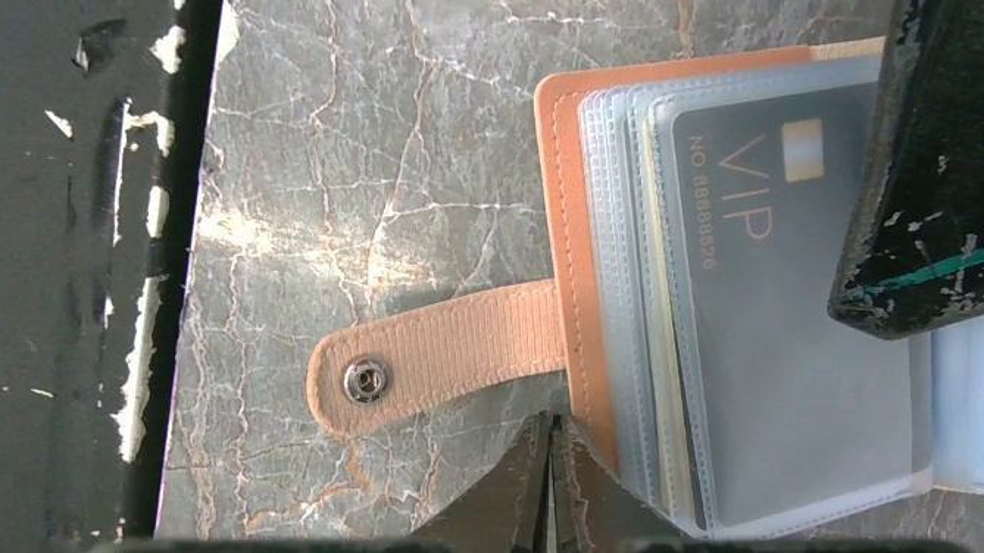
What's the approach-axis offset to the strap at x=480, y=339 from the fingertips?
About 0.011 metres.
